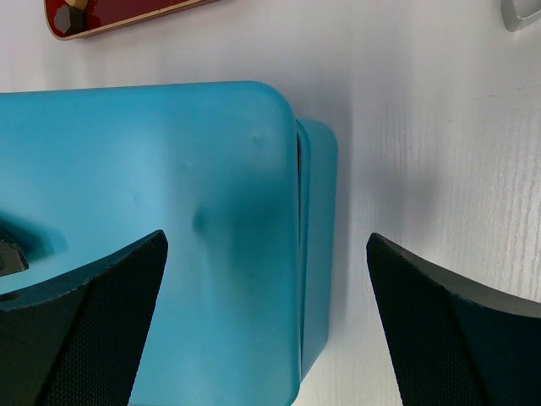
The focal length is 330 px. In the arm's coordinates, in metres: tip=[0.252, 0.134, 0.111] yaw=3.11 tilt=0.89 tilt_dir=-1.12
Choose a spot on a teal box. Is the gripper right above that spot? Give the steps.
Teal box: pixel (213, 164)
Spot straight below the gripper: (280, 237)
Gap right in the picture ≈ -0.028 m
Gap up in the picture ≈ 0.034 m
Picture right, in the arm's axes = (cos(yaw), sin(yaw)) = (cos(3.11), sin(3.11)) = (-1.000, 0.032)
Picture up, in the arm's axes = (-sin(yaw), cos(yaw)) = (-0.032, -1.000)
Move = gap right × picture right + gap up × picture up = -0.028 × (-1.000, 0.032) + 0.034 × (-0.032, -1.000) = (0.027, -0.035) m
Target = tip + move = (0.252, 0.134) + (0.027, -0.035) = (0.279, 0.099) m
Length of the move = √(0.027² + (-0.035)²) = 0.044 m
Lined up (within 0.02 m)? 0.044 ≥ 0.02, so no
